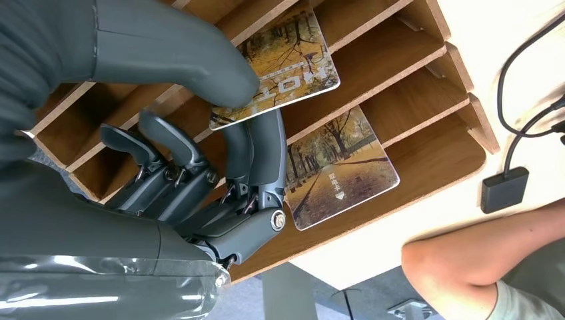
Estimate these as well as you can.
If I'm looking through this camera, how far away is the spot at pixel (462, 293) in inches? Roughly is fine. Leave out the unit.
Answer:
14
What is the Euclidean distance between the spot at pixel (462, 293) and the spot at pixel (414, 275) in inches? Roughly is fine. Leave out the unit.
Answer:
2
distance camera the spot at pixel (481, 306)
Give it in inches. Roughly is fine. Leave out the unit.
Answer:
13
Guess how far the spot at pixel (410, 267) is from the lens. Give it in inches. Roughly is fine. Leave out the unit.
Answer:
15
